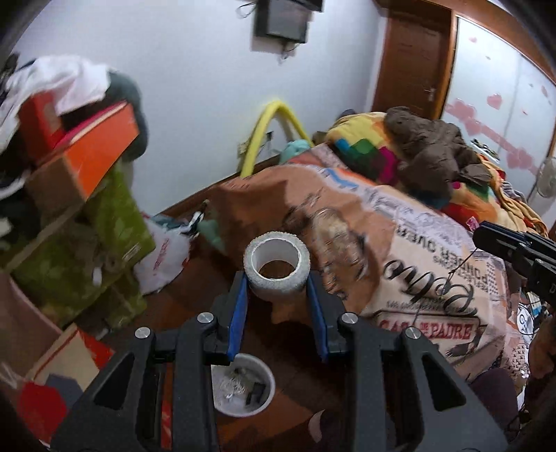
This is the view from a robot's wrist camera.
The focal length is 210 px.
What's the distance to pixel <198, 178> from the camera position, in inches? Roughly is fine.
45in

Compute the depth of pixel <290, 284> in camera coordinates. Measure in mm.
108mm

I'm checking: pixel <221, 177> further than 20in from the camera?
yes

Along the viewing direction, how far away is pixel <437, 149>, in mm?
537mm

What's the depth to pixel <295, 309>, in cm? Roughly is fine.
44cm

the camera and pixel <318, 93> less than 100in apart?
yes

